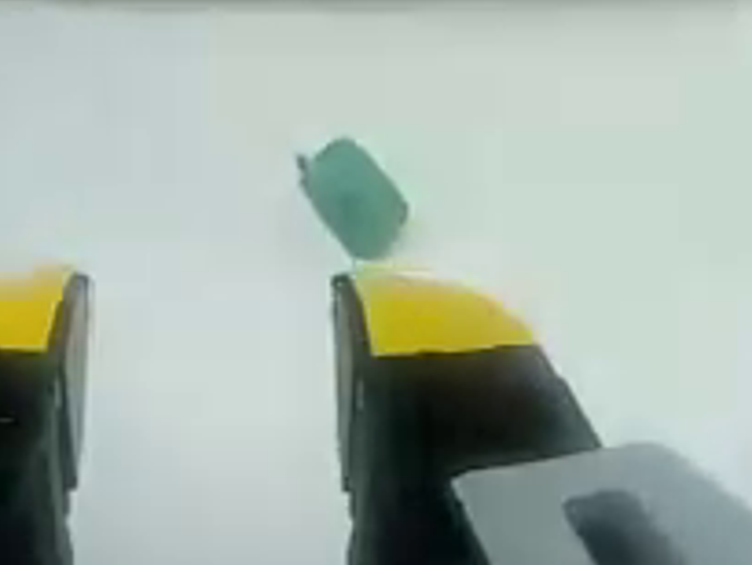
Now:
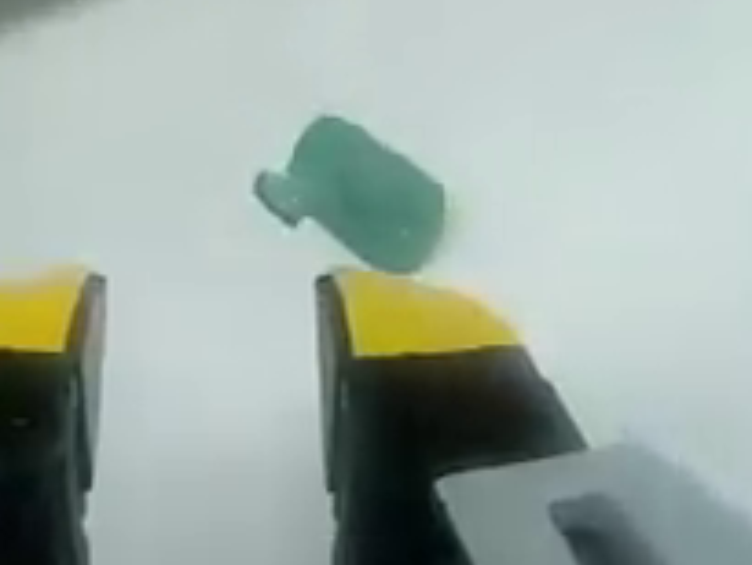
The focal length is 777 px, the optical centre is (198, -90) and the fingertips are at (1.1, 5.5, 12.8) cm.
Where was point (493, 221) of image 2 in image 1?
[476, 256]
